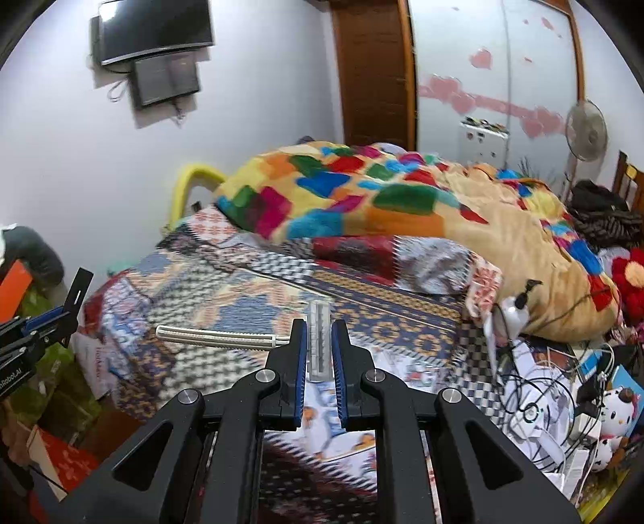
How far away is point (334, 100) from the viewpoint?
2.426 metres

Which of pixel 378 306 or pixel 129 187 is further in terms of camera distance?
pixel 129 187

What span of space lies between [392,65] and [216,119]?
190.1 centimetres

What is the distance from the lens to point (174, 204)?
1214 mm

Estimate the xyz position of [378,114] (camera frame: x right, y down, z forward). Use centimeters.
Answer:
(71.7, -167.6, 231.6)

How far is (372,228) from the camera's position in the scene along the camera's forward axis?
1.794 ft

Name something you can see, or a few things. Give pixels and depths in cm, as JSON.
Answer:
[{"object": "disposable razor", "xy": [226, 338], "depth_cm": 13.6}]

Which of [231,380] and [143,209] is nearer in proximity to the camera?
[231,380]

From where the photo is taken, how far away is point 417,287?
1.573ft

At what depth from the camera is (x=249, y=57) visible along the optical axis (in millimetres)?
1302

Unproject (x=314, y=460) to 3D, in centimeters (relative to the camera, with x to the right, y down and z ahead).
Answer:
(0.1, 24.4, 24.2)

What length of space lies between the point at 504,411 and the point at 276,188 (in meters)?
0.844

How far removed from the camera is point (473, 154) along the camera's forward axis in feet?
4.285

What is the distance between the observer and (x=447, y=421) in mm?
52

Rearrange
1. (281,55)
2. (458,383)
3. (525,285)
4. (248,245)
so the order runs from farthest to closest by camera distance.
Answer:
(281,55)
(248,245)
(525,285)
(458,383)

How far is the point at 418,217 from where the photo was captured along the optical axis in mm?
522

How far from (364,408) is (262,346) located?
0.083m

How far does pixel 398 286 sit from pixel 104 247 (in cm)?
132.9
